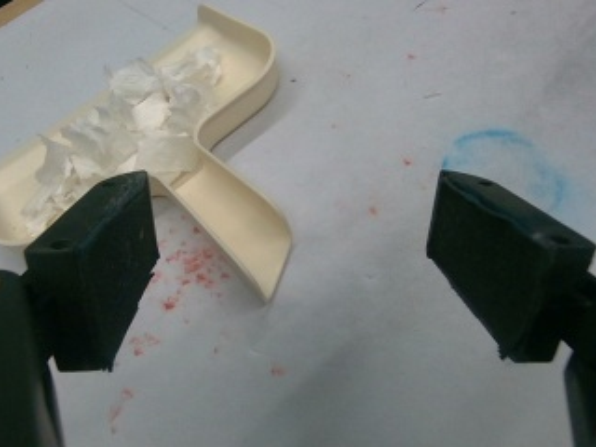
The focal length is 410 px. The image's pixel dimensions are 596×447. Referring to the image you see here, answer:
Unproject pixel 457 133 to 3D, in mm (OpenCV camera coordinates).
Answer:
(71, -41, 186)

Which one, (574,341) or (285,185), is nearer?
(574,341)

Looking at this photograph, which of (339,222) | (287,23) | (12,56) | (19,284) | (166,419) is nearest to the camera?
(19,284)

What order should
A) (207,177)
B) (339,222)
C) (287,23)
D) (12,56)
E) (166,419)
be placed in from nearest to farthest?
(166,419) < (339,222) < (207,177) < (287,23) < (12,56)

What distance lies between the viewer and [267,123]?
0.688 feet

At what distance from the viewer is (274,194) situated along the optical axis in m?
0.185

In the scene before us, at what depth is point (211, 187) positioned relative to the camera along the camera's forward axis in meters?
0.193

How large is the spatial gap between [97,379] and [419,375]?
119mm

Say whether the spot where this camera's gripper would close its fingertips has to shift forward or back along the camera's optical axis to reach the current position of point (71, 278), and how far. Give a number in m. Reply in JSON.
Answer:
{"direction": "back", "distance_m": 0.037}

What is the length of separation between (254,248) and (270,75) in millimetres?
96

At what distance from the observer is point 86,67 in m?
0.270

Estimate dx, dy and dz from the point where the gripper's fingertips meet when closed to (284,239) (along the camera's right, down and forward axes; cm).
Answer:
(-0.4, 1.1, 6.3)

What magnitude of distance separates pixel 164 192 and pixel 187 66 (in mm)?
94

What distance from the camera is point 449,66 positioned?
0.210 m

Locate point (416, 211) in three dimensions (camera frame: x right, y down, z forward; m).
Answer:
(0.048, -0.005, 0.168)

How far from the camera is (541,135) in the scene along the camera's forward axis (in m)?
0.178

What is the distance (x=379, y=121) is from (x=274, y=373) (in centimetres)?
12.5

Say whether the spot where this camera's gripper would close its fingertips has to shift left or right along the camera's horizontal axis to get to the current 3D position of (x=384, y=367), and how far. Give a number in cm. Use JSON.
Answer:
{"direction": "right", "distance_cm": 3.1}

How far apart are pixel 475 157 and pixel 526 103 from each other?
39mm

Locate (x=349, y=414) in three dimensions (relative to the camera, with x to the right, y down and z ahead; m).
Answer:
(0.017, 0.062, 0.133)

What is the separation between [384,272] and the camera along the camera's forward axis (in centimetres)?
15.6

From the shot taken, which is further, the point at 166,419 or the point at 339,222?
the point at 339,222

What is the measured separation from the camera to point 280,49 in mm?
242

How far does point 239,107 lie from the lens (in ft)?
0.663

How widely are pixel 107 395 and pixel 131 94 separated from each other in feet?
0.484

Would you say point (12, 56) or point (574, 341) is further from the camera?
point (12, 56)

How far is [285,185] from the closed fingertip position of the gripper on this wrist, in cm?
8.0
